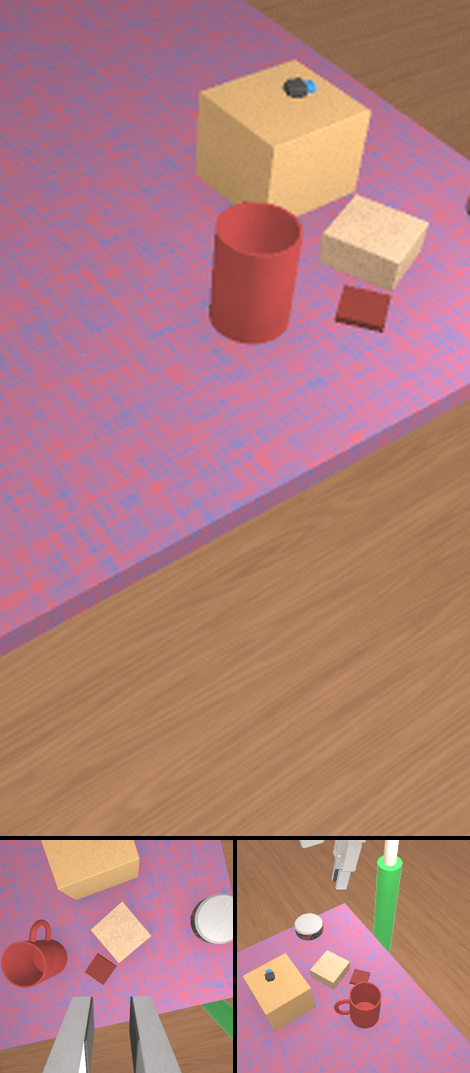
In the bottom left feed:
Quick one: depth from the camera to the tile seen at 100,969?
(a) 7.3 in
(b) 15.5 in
(b) 15.5 in
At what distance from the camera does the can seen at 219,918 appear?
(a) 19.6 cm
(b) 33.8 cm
(b) 33.8 cm
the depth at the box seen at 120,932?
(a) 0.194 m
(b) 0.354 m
(b) 0.354 m
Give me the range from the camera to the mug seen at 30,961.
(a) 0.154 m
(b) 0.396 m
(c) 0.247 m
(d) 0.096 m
(b) 0.396 m
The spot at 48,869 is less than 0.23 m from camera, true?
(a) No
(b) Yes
(a) No
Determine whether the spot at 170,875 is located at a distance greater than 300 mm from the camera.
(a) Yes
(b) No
(a) Yes
